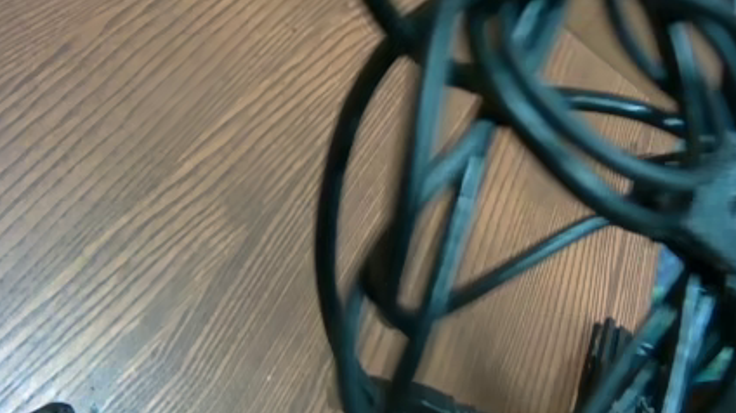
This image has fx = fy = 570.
From this vantage point, how far off is the point at [59, 80] in m?
0.399 metres.
Are the camera and the point at [467, 344] separated by more than 0.55 metres? (Y/N)
N.
Which sits closer to the camera, the point at [379, 179] or the point at [14, 134], in this frame?
The point at [14, 134].
the camera and the point at [98, 52] more than 0.19 metres apart? (Y/N)
Y.
